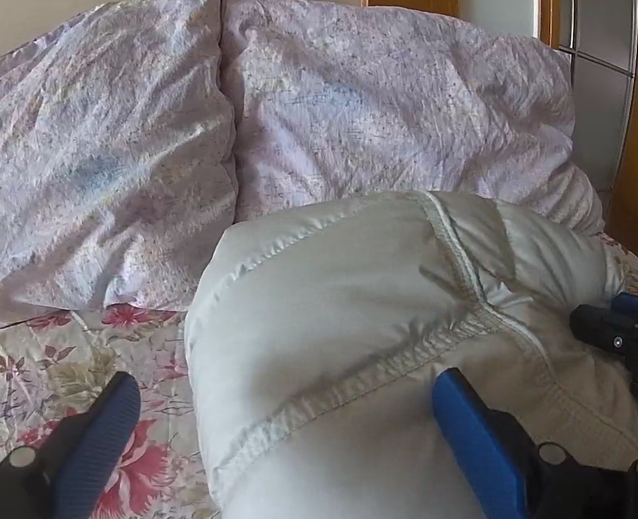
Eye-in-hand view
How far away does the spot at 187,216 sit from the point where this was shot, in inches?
Maybe 14.4 inches.
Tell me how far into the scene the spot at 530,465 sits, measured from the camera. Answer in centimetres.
The camera is 6.7 centimetres from the spot at 530,465.
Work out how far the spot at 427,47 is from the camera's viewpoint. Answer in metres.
That's 0.406 metres.
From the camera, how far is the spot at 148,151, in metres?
That's 0.348 metres.
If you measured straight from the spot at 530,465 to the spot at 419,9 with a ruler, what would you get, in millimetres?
Around 604 millimetres, point to point.
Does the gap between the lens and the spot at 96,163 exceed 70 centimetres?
No
